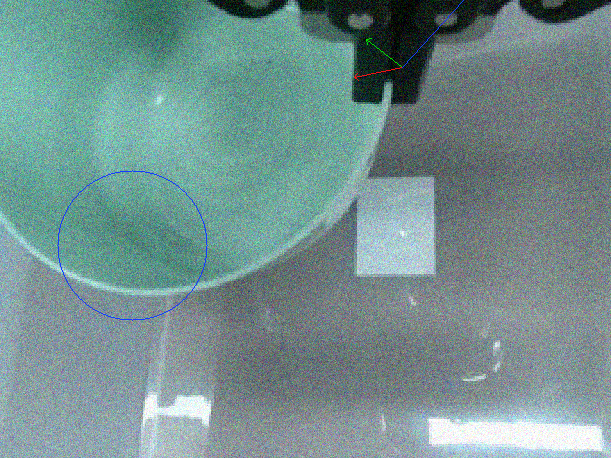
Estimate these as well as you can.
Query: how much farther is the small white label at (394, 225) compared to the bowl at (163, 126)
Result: 2.3 in
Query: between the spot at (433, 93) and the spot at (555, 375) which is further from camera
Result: the spot at (433, 93)
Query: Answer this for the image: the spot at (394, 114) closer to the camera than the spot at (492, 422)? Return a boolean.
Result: false
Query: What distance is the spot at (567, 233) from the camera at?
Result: 10.2 in
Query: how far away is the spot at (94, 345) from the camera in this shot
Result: 10.4 in
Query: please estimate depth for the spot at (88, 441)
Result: 9.8 in
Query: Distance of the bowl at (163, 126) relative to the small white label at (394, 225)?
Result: 4.3 in
